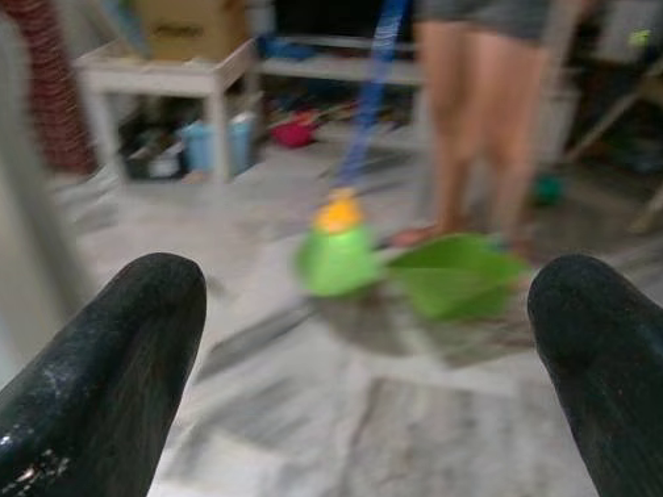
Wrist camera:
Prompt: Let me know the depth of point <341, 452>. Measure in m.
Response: Around 0.971 m.

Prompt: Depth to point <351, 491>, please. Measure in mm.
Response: 913 mm.

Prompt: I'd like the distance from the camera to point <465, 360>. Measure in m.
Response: It's roughly 1.158 m from the lens.

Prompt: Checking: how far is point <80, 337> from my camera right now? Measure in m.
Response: Maybe 0.067 m.

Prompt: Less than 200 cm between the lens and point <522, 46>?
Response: Yes

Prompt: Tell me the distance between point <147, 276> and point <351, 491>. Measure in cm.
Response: About 93.0 cm apart.

